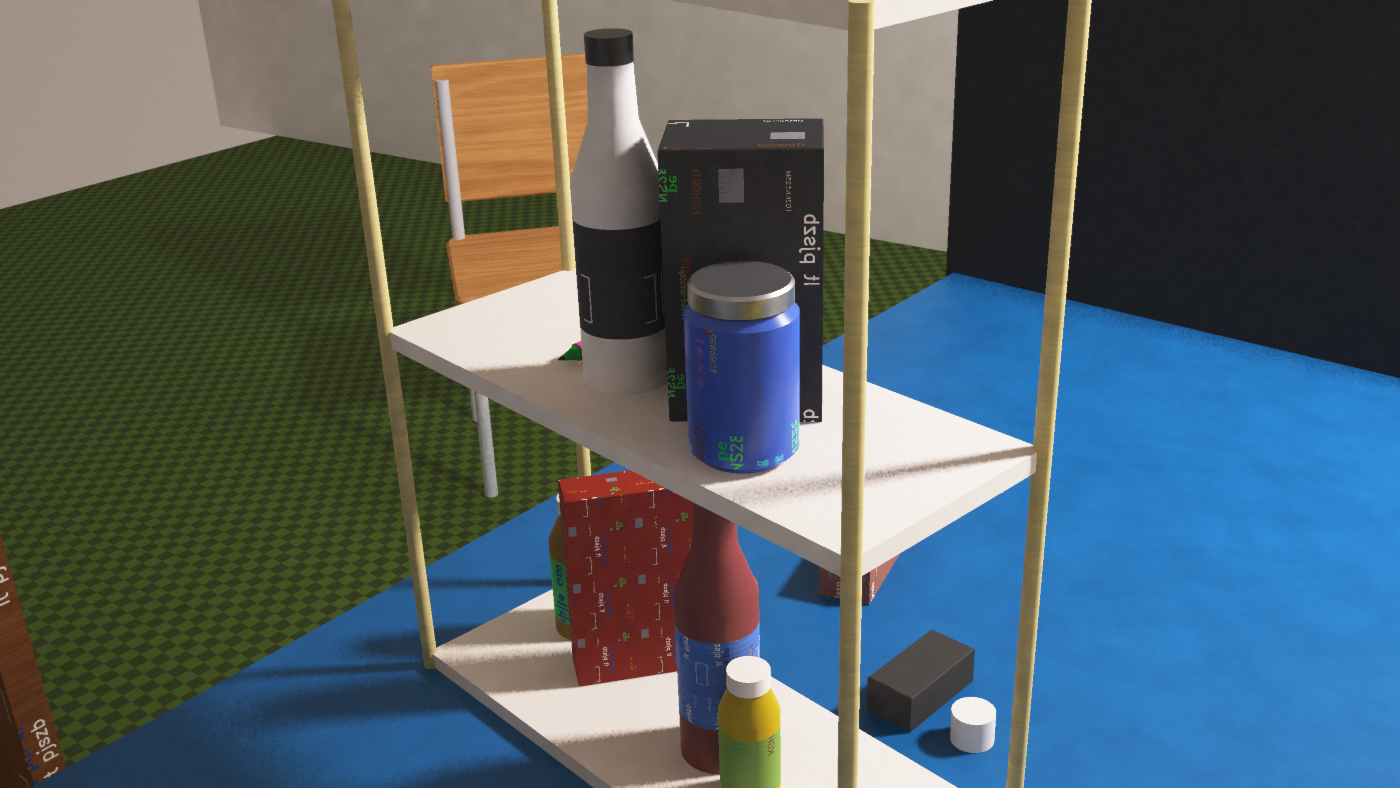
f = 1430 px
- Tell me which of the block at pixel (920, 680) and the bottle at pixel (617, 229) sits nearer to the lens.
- The bottle
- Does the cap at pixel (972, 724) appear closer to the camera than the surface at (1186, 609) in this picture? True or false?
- True
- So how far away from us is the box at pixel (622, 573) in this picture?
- About 1.098 meters
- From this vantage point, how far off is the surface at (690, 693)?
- About 1.015 meters
